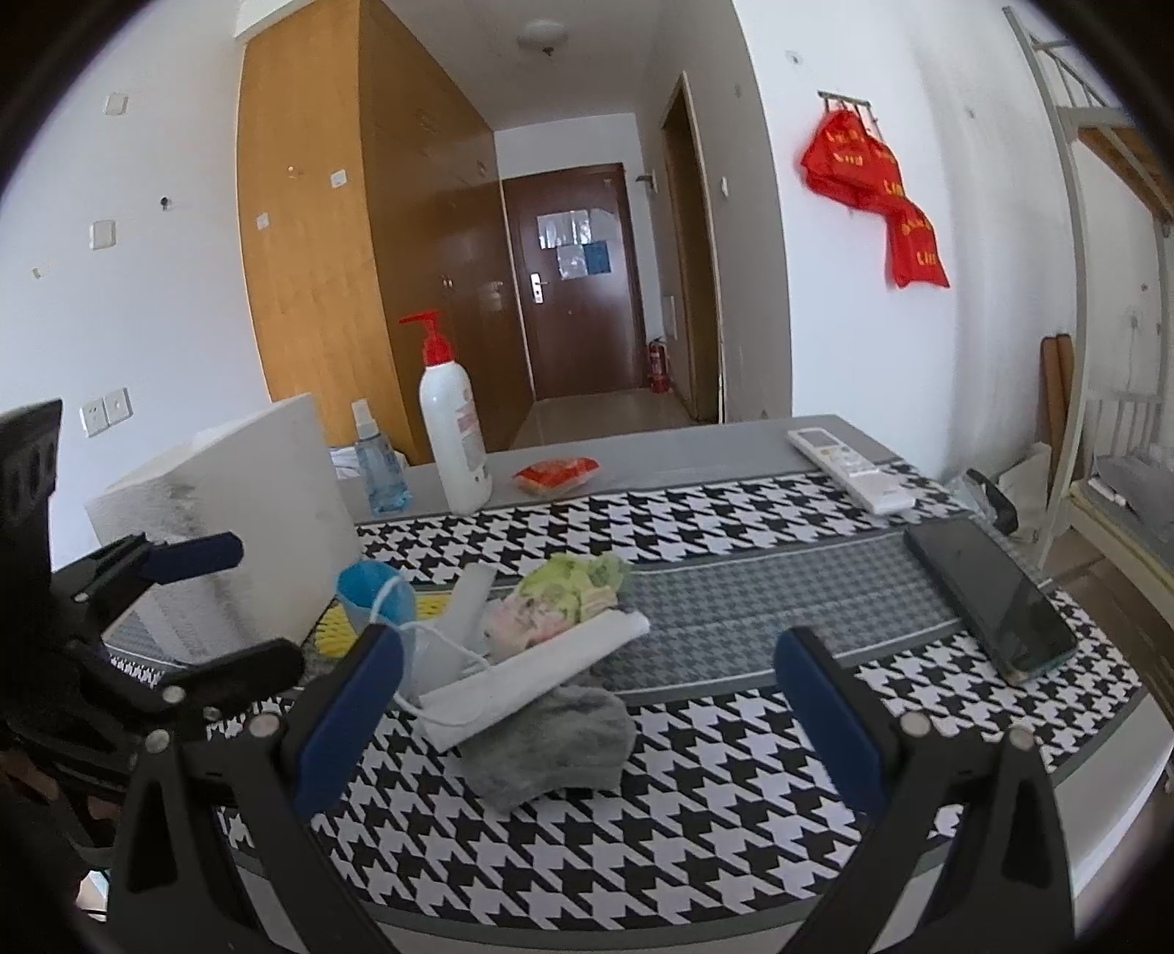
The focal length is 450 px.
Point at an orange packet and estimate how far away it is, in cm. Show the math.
Location: (554, 474)
Edges: (517, 484), (598, 464)
Size in pixels = sqrt((598 - 517)**2 + (484 - 464)**2) = 83 px
Real size ~ 8.5 cm
Depth = focal length * real size / size in pixels = 450 * 8.5 / 83 = 46.1 cm
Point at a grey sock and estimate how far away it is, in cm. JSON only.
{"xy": [558, 740], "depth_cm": 16.7}
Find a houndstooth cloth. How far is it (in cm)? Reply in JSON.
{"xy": [734, 528], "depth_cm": 34.6}
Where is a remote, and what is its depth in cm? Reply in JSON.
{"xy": [852, 458], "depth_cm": 38.5}
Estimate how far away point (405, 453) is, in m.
1.503
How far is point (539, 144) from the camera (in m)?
2.906
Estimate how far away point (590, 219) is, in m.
3.223
